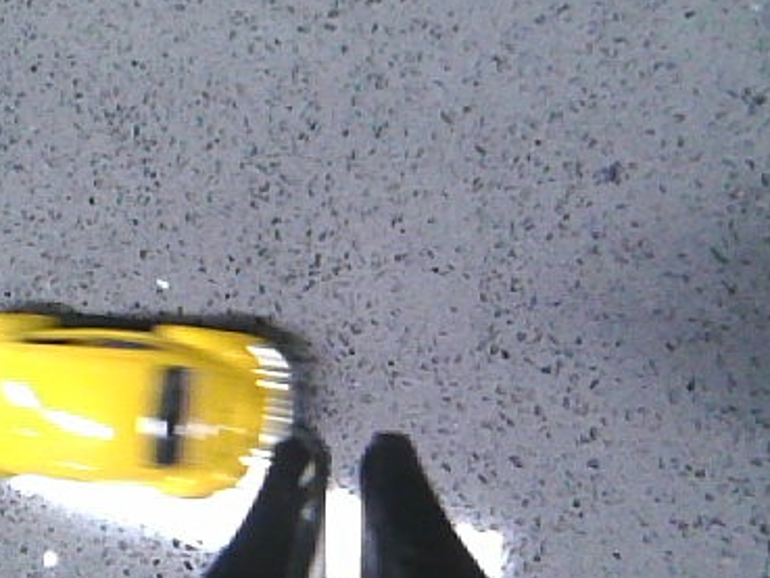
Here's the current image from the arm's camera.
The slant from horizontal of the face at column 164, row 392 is 19°.
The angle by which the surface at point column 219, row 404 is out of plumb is 50°.
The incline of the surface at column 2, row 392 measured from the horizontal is 8°.
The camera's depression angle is 75°.
